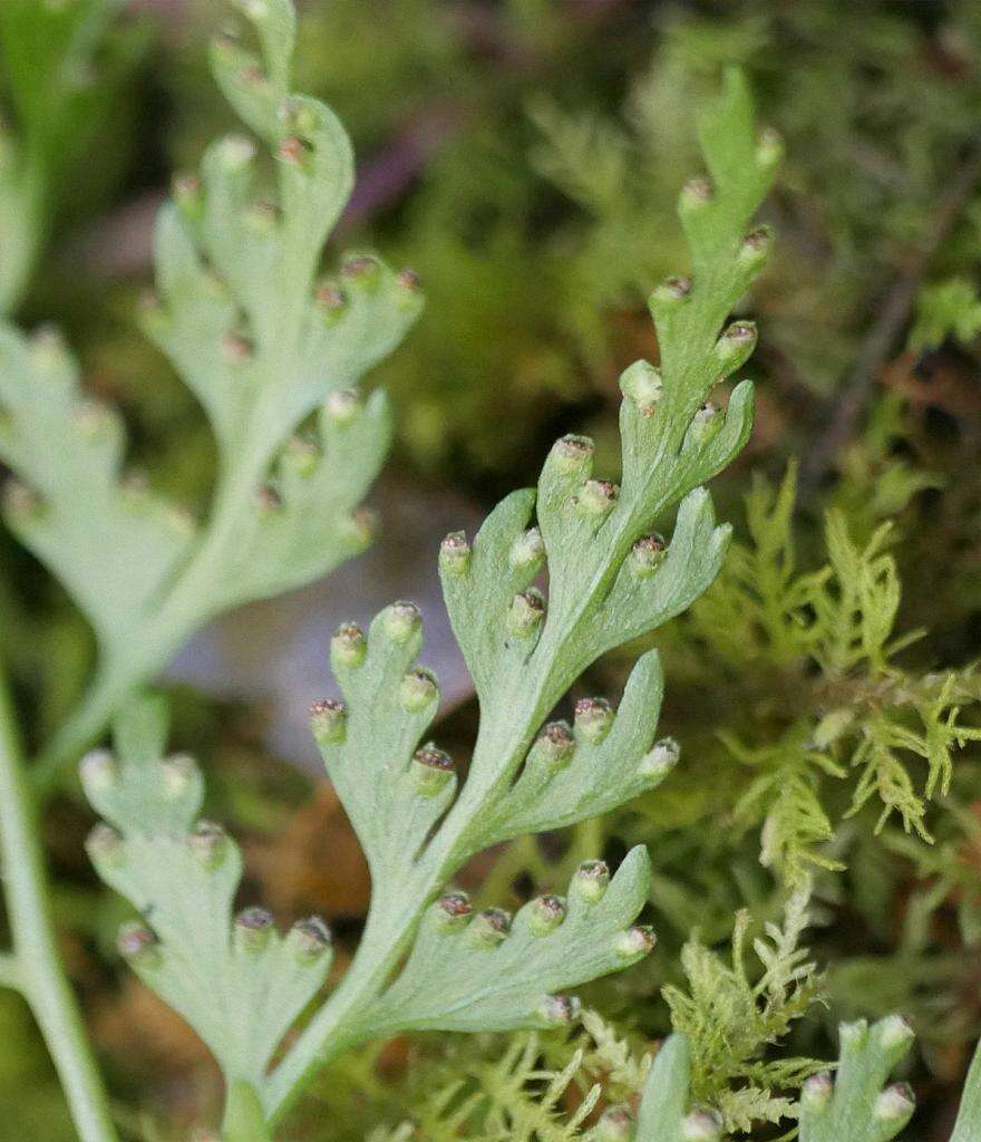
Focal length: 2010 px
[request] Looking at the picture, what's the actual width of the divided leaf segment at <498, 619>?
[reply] Around 1.4 cm across.
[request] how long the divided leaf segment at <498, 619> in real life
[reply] About 3.5 cm.
